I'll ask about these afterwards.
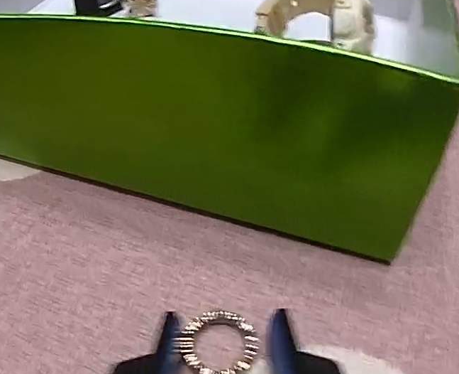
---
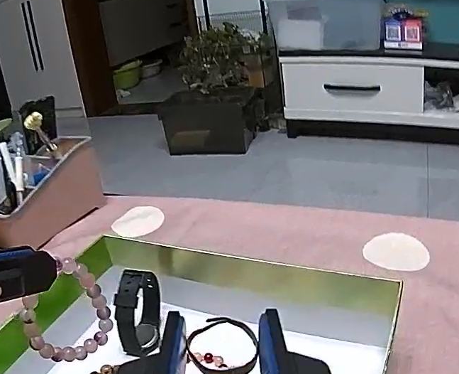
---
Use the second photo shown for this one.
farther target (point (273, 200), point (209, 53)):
point (209, 53)
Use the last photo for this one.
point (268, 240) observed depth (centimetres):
49
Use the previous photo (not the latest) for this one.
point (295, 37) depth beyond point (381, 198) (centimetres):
13
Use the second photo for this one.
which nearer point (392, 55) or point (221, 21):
point (392, 55)
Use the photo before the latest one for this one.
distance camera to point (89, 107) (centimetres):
14
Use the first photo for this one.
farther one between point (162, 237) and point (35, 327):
point (162, 237)
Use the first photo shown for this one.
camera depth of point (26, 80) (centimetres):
14
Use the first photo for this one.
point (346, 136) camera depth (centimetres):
11
